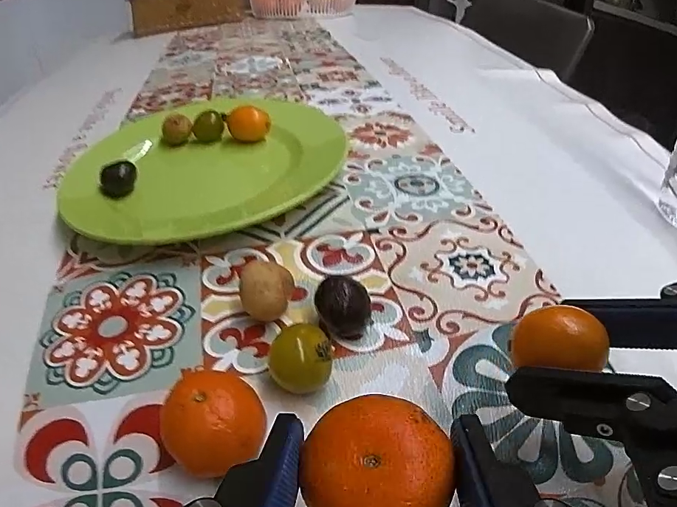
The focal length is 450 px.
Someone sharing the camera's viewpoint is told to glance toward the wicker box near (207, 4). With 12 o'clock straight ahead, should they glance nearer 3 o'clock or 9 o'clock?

9 o'clock

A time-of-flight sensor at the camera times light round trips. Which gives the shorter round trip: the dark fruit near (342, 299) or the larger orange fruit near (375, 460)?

The larger orange fruit

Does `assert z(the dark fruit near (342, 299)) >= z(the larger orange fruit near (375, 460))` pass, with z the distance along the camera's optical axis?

Yes

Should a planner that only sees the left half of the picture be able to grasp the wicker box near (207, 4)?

Yes

